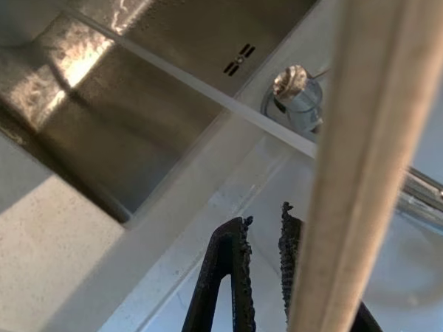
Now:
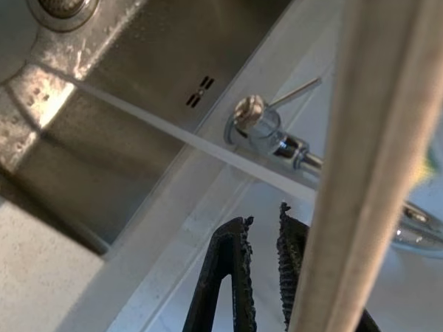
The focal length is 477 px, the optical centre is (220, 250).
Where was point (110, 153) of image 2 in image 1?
[140, 118]
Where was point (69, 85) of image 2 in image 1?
[106, 42]
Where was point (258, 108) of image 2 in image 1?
[300, 79]
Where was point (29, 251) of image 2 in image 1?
[47, 210]
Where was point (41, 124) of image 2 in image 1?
[71, 83]
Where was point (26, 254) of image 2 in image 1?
[43, 213]
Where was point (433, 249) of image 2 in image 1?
out of view
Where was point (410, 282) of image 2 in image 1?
out of view
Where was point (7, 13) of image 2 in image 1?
out of view
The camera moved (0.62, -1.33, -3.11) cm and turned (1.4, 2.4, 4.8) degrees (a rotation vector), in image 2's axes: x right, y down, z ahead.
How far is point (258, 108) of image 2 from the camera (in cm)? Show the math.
Same point in image 1: (300, 79)
Lens distortion: small
Without the rotation = (300, 79) rotated by (-1.4, -2.4, -4.8) degrees = (265, 88)
Disparity in y = 88 - 108 = -20 px
Pixels from centre = 88 - 250 = -162 px
Depth = (focal length × move down - pixels from centre × move ahead) / disparity = (477 × (-1.33) - (-162) × (-3.11)) / (-20) = (-634.41 - 503.82) / (-20) = -1138.23 / (-20) = 56.9 cm
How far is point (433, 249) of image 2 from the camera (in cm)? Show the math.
Same point in image 1: out of view, so can't triangulate
Estimated depth ≈ 42.0 cm
